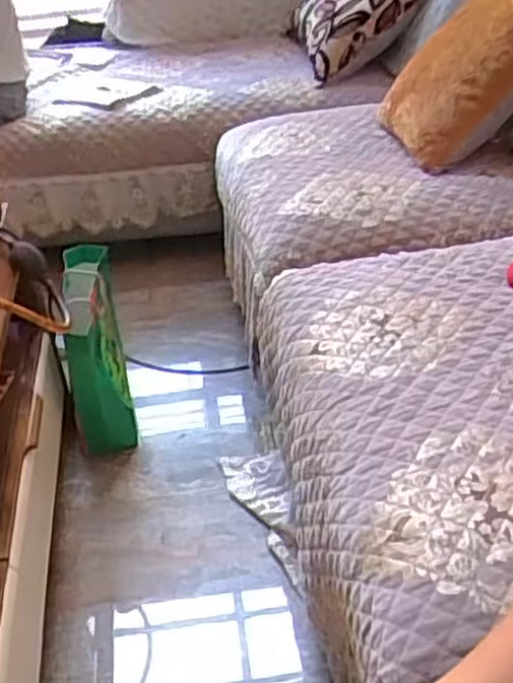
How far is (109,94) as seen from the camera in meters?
2.292

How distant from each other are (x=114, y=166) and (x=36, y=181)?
0.224 m

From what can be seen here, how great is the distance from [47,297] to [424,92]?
88.9 centimetres

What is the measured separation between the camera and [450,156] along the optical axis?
1.582 meters

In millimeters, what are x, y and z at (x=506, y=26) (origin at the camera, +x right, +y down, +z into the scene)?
(486, -606, 1540)

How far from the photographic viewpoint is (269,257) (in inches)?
54.19

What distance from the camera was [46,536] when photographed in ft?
3.807

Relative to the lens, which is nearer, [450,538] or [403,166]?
[450,538]

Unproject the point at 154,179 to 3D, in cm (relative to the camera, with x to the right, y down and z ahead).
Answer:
(-29.3, -46.1, 220.5)

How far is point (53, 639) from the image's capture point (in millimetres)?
1117

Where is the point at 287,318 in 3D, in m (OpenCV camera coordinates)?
(0.048, -0.034, 1.161)

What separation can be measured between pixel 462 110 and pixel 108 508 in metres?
1.053

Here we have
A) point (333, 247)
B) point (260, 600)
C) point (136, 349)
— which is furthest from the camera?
point (136, 349)

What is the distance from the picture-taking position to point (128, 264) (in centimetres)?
233.5

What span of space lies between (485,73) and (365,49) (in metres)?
0.784

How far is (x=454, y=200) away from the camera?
1455 mm

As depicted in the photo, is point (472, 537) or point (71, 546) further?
point (71, 546)

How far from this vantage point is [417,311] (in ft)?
3.550

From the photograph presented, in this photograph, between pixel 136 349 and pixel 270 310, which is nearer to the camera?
pixel 270 310

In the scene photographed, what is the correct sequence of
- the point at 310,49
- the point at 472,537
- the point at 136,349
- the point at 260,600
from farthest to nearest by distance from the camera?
the point at 310,49
the point at 136,349
the point at 260,600
the point at 472,537

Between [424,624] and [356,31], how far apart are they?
1.959 m

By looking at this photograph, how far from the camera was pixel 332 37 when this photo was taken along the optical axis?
2292mm

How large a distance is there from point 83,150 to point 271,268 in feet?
3.294
